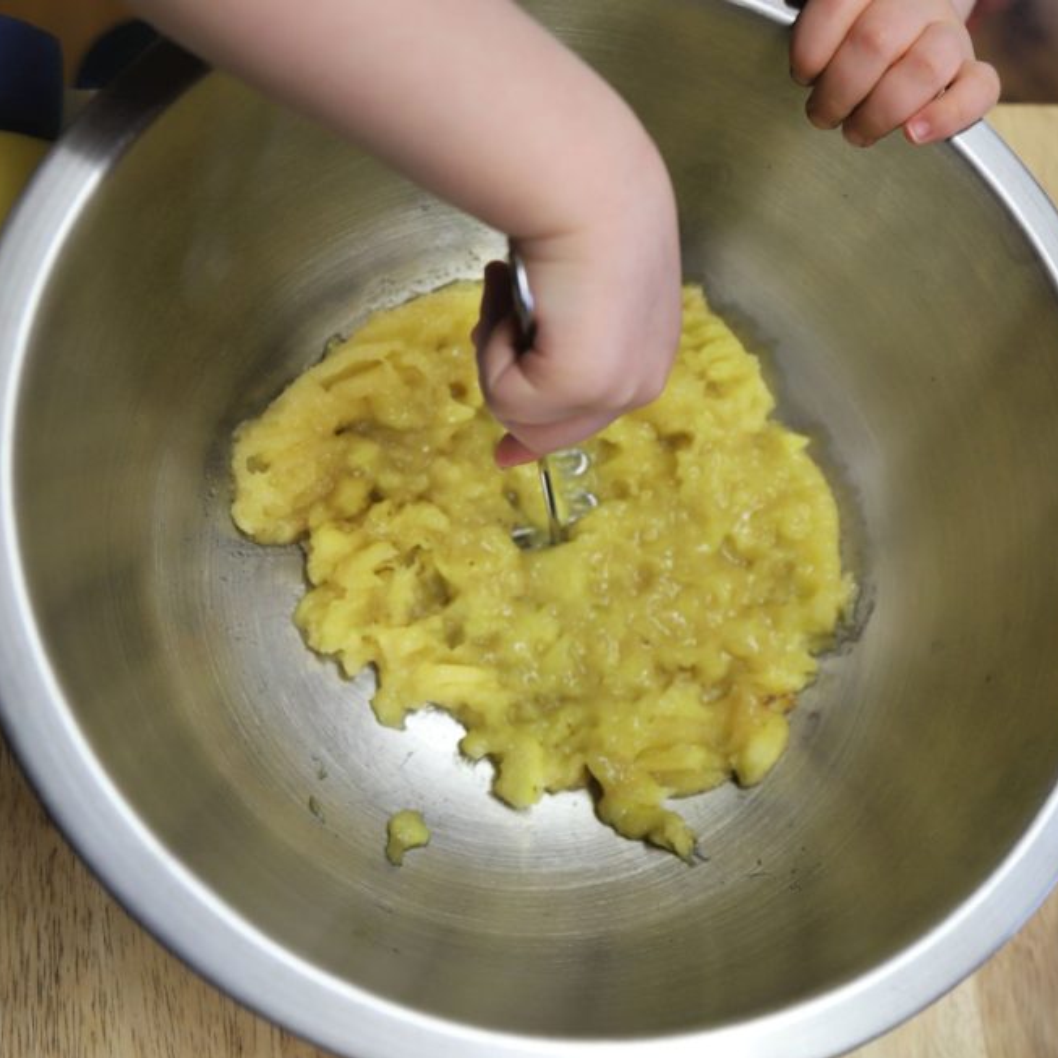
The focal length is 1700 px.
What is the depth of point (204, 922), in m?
0.35
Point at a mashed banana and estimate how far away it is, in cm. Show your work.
Position in the image: (575, 613)
Edges: (237, 433), (810, 673)
Apparent size = √((810 - 237)² + (673 - 433)²) = 621 px
Physical size ≈ 17.0 cm
Distance from the camera = focal length · physical size / apparent size = 1700 · 17.0 / 621 = 46.5 cm
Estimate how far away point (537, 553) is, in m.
0.47
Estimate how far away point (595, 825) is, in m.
0.46
